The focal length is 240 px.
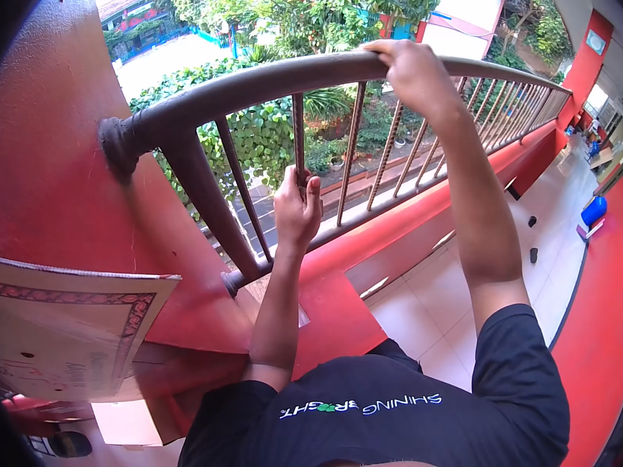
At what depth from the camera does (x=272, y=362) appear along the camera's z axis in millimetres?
374

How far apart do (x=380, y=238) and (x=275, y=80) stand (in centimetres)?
57.9

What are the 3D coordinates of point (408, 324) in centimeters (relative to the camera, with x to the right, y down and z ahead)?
(73.7, 70.1, 164.0)

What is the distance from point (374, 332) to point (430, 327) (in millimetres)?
1364

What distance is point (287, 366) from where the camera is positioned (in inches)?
15.34

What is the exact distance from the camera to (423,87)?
0.605ft

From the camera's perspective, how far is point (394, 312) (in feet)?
5.61

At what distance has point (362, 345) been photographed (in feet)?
1.78

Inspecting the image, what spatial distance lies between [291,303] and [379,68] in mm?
382

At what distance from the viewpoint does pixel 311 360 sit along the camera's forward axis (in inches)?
20.70

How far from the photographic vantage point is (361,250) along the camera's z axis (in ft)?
2.22

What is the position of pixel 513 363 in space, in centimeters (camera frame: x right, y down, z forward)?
(20.0, 13.3, 14.8)

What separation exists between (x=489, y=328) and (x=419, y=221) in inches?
23.29

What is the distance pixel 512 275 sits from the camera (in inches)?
8.42

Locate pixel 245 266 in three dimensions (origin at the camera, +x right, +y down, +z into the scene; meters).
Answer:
(-0.142, 0.071, 0.498)

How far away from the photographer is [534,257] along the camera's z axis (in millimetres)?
1793

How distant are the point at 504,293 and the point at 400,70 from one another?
0.917ft
